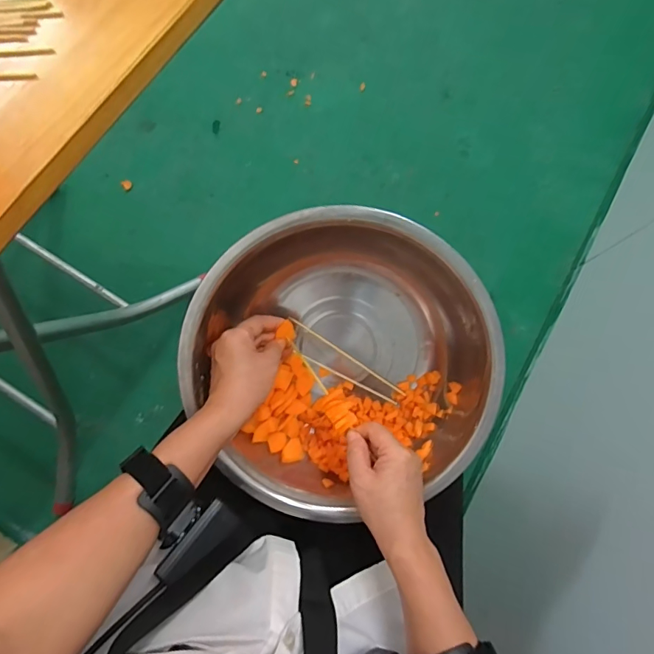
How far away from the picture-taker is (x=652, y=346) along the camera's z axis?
606 mm

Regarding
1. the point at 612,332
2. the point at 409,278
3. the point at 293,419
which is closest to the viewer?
the point at 409,278

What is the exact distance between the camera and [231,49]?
116.7 cm

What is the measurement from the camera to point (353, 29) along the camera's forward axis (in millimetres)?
1210

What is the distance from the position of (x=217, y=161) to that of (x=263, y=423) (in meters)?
0.84

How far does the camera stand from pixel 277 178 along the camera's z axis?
1109mm

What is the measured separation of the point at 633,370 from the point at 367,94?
931 mm

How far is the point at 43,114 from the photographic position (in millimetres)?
290

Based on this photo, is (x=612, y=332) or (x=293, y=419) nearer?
(x=293, y=419)

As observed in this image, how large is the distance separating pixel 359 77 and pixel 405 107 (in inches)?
5.92

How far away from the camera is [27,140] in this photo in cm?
28.5

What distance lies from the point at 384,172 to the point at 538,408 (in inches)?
26.28

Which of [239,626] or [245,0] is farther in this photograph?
[245,0]

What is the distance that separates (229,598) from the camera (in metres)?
0.35

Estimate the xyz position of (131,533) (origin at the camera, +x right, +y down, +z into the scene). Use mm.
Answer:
(-139, 147, 315)

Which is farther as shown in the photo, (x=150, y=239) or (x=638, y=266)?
(x=150, y=239)

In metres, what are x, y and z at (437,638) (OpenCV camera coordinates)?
(0.081, 0.228, 0.323)

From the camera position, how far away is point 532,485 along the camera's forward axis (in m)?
0.70

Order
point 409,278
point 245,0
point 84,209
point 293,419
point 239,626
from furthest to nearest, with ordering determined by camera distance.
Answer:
point 245,0
point 84,209
point 293,419
point 409,278
point 239,626

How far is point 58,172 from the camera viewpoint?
29.4cm

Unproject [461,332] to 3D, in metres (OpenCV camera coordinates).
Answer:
(0.125, 0.005, 0.412)

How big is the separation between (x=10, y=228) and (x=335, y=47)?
45.84 inches

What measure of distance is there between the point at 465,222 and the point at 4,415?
113.3 cm
